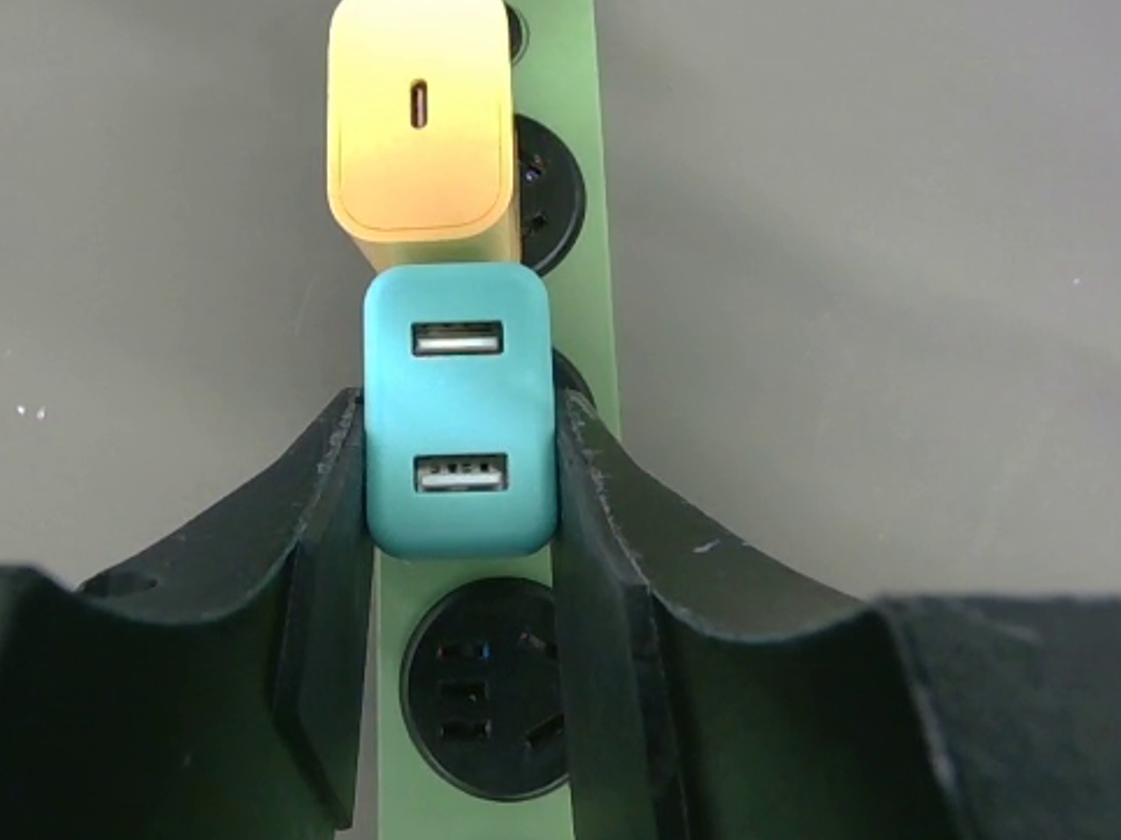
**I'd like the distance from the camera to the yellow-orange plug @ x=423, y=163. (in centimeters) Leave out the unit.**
13.5

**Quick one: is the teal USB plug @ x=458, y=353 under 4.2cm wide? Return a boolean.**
true

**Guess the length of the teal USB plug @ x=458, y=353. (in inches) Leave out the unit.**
1.7

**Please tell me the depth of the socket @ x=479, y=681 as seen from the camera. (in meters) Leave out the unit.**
0.154

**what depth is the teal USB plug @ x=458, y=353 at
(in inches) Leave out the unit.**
5.2

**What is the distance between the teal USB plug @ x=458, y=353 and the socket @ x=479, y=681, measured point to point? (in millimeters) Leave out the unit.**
61

